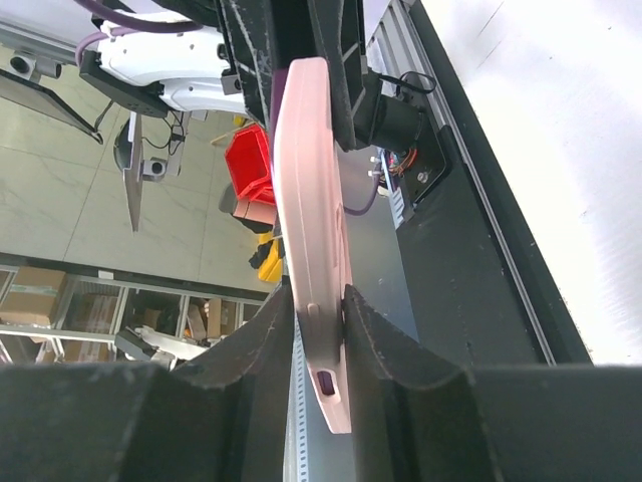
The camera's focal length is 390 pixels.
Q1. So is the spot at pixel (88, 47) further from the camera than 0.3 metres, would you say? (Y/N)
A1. Y

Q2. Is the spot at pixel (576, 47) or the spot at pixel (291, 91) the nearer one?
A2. The spot at pixel (291, 91), by the look of it.

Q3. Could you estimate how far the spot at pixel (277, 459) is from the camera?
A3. It's roughly 0.096 metres from the lens.

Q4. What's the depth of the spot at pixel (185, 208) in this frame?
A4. Roughly 2.924 metres.

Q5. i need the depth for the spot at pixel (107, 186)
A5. About 2.797 metres from the camera.

